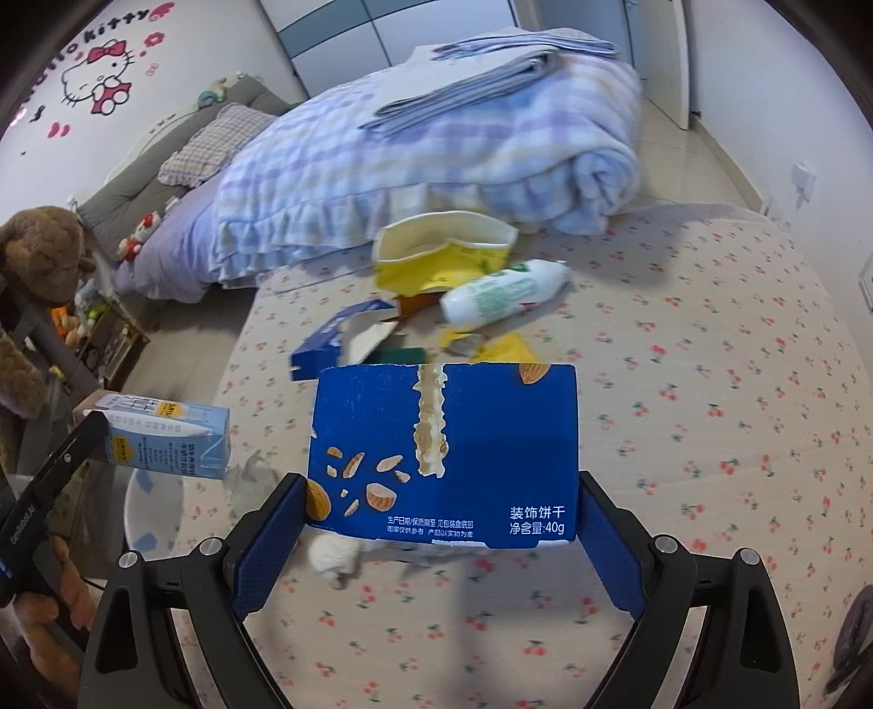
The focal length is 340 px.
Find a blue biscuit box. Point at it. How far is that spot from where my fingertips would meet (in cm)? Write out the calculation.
Where the fingertips would meet: pixel (442, 476), depth ≈ 12.9 cm
Blue biscuit box: pixel (437, 454), depth ≈ 10.3 cm
Forward = object depth − fingertip depth = 10.3 − 12.9 = -2.6 cm
Right of the fingertips ≈ -0.2 cm
Down from the fingertips ≈ -1.5 cm
Straight-line distance = √(forward² + right² + down²) = √((-2.6)² + (-0.2)² + (-1.5)²) = 3.0 cm
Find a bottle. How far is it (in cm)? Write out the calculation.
Location: (483, 301)
Edge pixels: (498, 271), (514, 314)
Apparent size = √((514 − 498)² + (314 − 271)²) = 46 px
True size ≈ 3.8 cm
Distance = focal length × true size / apparent size = 340 × 3.8 / 46 = 28.1 cm
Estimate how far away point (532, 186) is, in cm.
25.9
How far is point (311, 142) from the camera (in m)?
0.331
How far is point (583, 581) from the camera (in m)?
0.174
